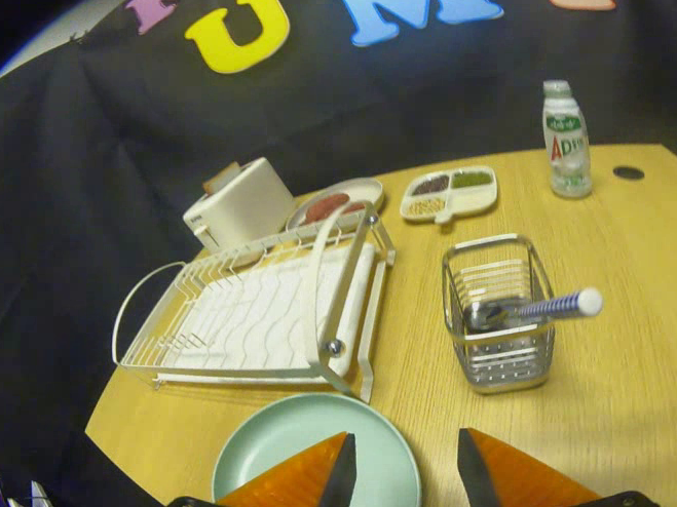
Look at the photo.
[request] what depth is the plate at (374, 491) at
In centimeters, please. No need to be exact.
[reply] 20
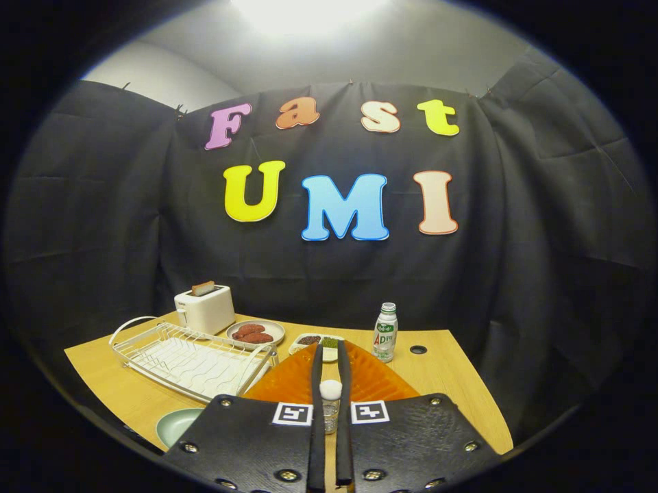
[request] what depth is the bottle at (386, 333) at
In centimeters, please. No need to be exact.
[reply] 51
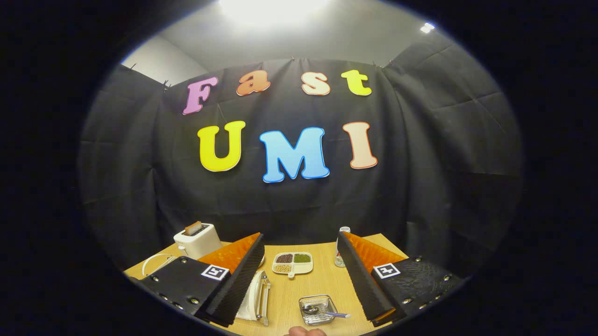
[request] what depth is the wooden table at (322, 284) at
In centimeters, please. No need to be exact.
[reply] 37
